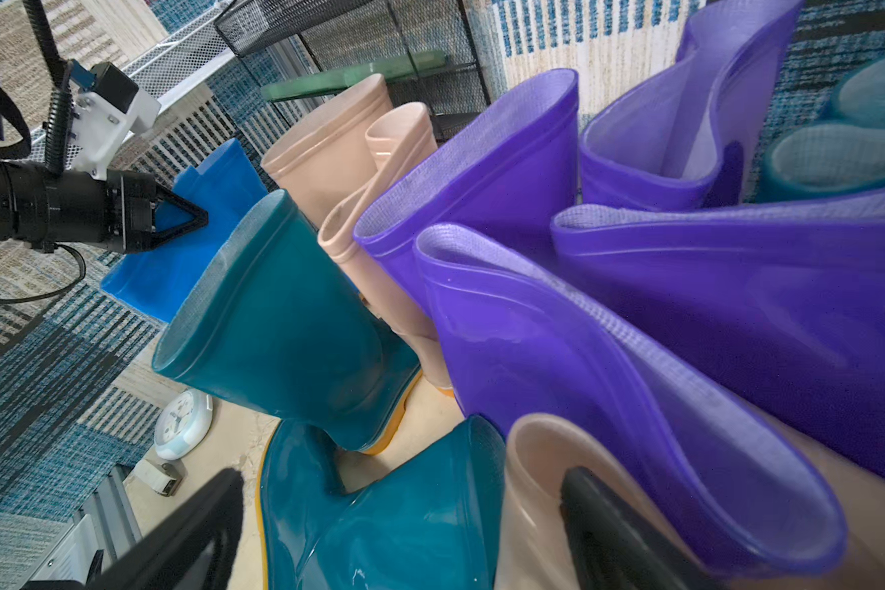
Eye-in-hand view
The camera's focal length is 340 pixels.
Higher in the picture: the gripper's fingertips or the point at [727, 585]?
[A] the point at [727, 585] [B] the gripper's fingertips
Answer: [B] the gripper's fingertips
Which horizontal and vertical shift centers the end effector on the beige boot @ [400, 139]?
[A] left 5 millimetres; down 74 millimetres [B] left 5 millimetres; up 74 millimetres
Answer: [B] left 5 millimetres; up 74 millimetres
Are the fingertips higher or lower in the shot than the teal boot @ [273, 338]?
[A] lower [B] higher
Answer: [A] lower
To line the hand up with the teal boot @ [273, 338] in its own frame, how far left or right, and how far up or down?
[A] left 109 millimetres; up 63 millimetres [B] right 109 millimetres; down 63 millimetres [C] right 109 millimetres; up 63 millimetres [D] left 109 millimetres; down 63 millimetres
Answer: [D] left 109 millimetres; down 63 millimetres
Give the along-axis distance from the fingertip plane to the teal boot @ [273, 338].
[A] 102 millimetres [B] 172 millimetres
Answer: [B] 172 millimetres
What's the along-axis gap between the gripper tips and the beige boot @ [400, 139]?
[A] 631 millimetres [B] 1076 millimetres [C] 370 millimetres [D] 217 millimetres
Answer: [D] 217 millimetres
